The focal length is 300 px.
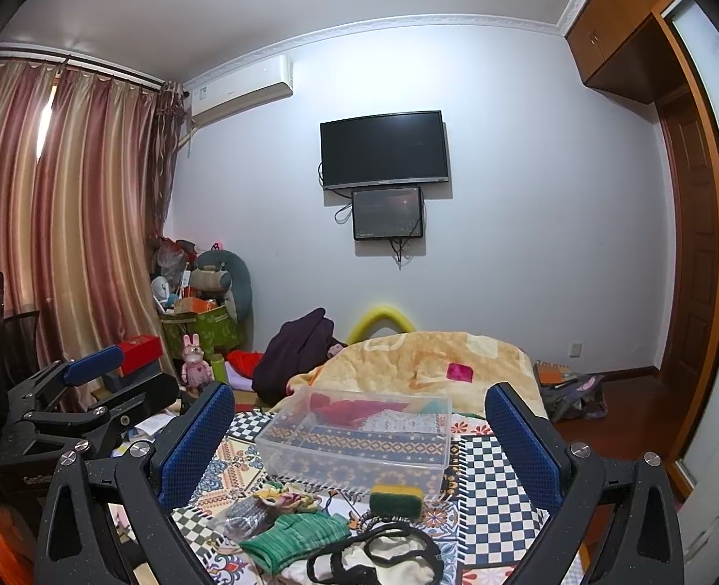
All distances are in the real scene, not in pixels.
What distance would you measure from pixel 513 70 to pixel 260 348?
260.1 cm

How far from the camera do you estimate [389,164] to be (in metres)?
1.58

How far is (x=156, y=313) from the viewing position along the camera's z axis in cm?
164.7

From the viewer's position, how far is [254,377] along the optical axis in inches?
41.61

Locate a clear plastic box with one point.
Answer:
(357,442)

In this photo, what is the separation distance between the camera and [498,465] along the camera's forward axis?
1.149 feet

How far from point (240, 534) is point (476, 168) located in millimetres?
1817

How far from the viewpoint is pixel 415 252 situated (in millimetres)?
1707

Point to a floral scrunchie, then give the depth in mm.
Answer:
(285,498), 271 mm

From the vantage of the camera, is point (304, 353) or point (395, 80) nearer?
point (304, 353)

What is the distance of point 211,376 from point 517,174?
6.310 ft

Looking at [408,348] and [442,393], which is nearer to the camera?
[442,393]

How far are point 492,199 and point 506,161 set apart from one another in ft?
0.84

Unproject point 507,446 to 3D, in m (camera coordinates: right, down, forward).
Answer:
(0.051, 0.053, 0.085)

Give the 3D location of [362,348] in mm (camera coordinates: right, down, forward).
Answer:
(11, 201, 1079)

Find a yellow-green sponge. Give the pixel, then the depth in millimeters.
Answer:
[397, 499], 283 millimeters

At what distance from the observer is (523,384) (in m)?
0.80

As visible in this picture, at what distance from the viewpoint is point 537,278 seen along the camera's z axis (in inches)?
61.11

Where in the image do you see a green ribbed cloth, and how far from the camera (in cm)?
(294,539), 22.4 cm

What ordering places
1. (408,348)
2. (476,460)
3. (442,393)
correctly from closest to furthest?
(476,460)
(442,393)
(408,348)

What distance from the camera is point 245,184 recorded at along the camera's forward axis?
1.88m
